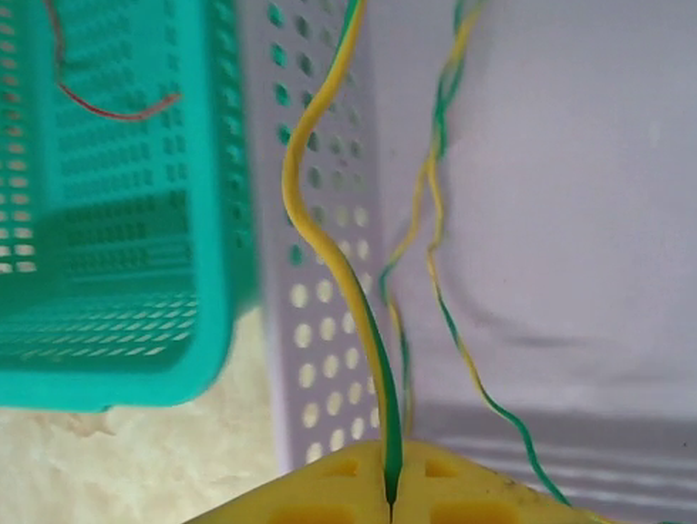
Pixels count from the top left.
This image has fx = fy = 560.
Can you tell how far the surface at column 606, row 425 is from the camera? No need to be exact. Say it as you would aloud. two hundred eighteen millimetres
Pick the farther one: the surface at column 206, row 291 or the surface at column 482, row 278. the surface at column 482, row 278
depth of the surface at column 636, row 108
No need to be exact. Say it as you would aloud. two hundred six millimetres
Please estimate how far the surface at column 142, row 446 lies from the surface at column 206, row 291. No need to be exact. Say it as you would aloud. two hundred seventeen millimetres
What is the depth value of the surface at column 272, row 257? No need to be exact. Say it as you would aloud. one hundred ninety-three millimetres
Distance from the surface at column 272, row 257 to the surface at column 373, row 151? No need to be exact. Say it as you would aloud. eighty-seven millimetres
Measure the surface at column 482, row 278 to the surface at column 606, row 425, straight line. No need to be exact. Say it as you would aloud. seventy-eight millimetres
